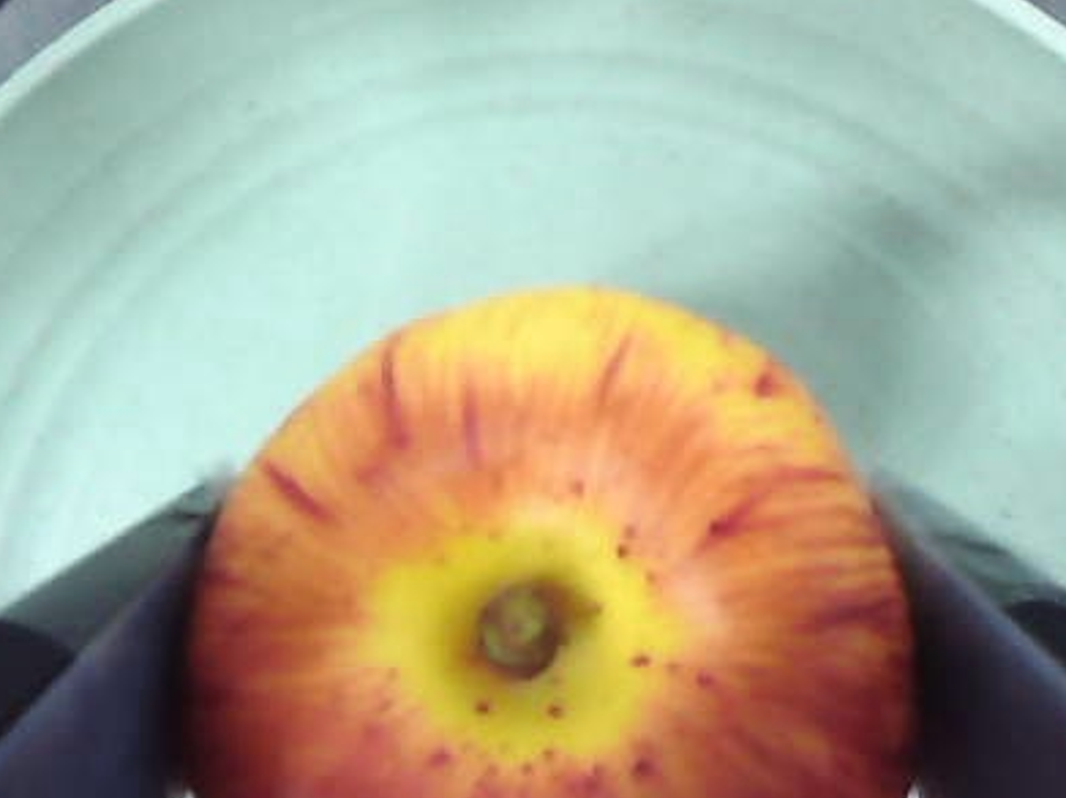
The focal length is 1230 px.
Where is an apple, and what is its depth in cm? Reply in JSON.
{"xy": [560, 567], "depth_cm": 10.0}
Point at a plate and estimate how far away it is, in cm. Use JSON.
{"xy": [402, 104], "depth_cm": 18.3}
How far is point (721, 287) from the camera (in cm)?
17.5
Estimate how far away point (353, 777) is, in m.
0.094
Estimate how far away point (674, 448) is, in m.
0.104
